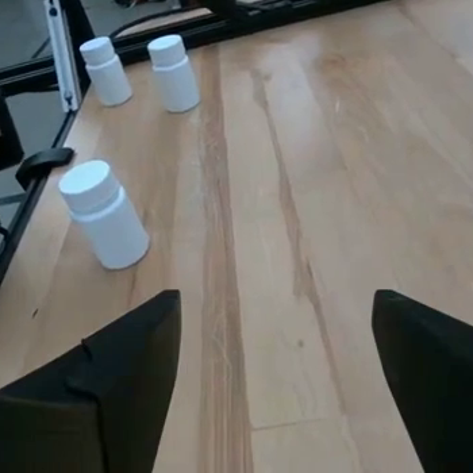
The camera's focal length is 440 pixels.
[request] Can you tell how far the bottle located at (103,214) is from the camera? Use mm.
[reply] about 287 millimeters
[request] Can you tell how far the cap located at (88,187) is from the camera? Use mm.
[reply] about 277 millimeters
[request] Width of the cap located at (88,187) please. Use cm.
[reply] about 3.4 centimeters
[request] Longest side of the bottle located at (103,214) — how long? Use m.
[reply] about 0.078 meters
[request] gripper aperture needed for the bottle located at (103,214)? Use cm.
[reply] about 3.6 centimeters
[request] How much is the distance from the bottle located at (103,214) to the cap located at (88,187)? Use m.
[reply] about 0.021 meters
